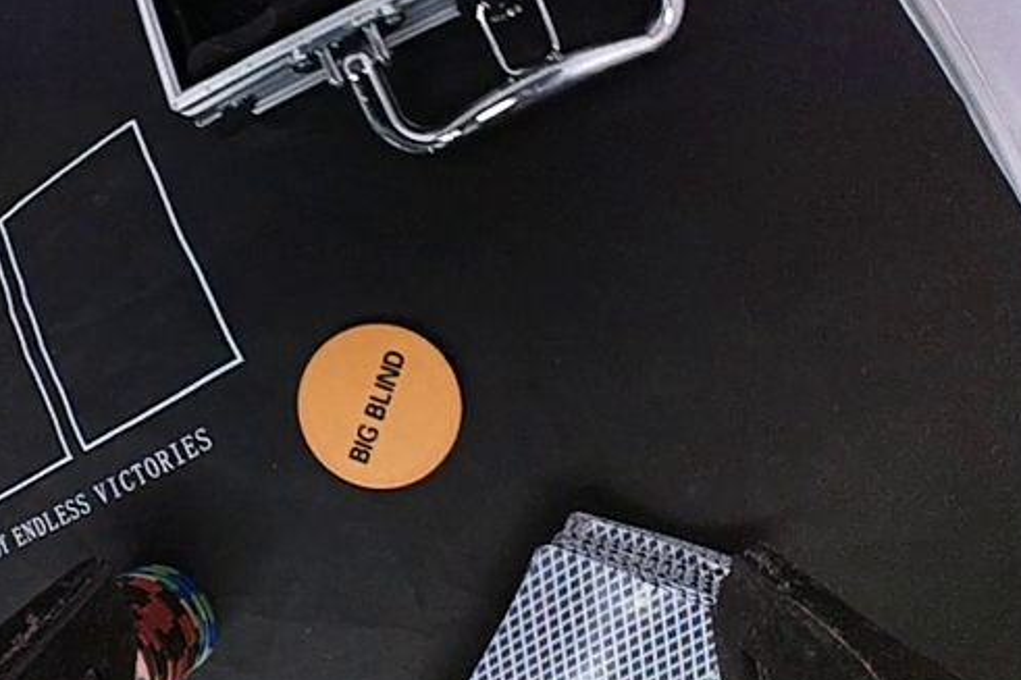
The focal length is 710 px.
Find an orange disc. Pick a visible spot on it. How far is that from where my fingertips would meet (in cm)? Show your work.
Where the fingertips would meet: pixel (425, 601), depth: about 9.3 cm
Orange disc: pixel (381, 398), depth: about 20.3 cm
Forward = object depth - fingertip depth = 20.3 - 9.3 = 11.0 cm
Right of the fingertips: about -1.1 cm
Down from the fingertips: about -0.6 cm
Total distance = sqrt(forward^2 + right^2 + down^2) = sqrt(11.0^2 + (-1.1)^2 + (-0.6)^2) = 11.1 cm
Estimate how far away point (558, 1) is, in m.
0.212
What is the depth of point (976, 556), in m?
0.164
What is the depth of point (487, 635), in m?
0.190
